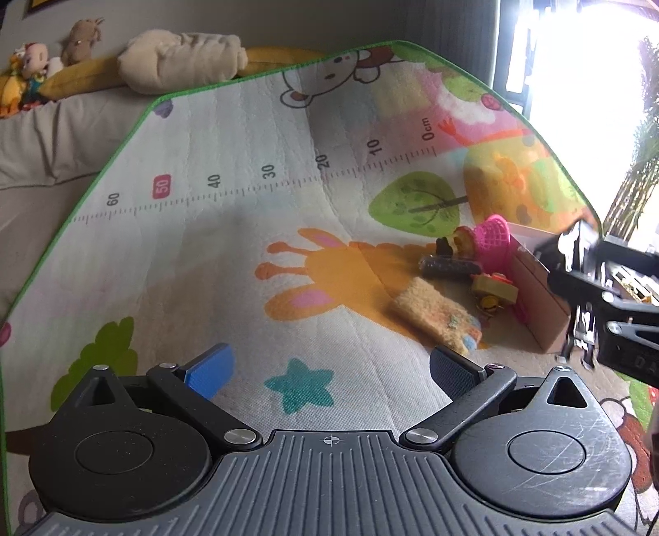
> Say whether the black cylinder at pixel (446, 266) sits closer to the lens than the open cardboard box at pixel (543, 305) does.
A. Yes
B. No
B.
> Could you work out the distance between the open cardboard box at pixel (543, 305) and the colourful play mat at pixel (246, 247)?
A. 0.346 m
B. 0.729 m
A.
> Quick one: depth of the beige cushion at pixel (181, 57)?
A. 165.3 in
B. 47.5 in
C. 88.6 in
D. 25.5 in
D.
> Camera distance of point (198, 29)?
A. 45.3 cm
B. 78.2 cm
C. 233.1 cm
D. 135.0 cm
B.
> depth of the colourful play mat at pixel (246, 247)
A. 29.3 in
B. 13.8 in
B.
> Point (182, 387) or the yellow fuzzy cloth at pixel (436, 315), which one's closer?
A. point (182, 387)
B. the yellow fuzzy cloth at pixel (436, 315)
A.
